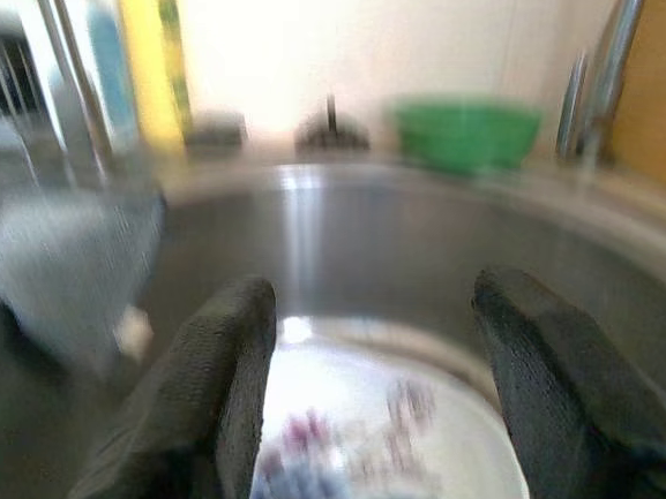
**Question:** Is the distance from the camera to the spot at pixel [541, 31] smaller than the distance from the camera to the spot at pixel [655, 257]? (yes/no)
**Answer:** No

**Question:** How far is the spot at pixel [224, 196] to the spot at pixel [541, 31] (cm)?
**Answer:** Around 35.5 centimetres

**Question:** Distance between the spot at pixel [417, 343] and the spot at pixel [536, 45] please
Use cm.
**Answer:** Around 32.7 centimetres

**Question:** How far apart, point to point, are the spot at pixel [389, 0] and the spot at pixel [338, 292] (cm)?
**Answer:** Around 28.5 centimetres

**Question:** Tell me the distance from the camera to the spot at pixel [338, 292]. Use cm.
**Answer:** Around 42.5 centimetres

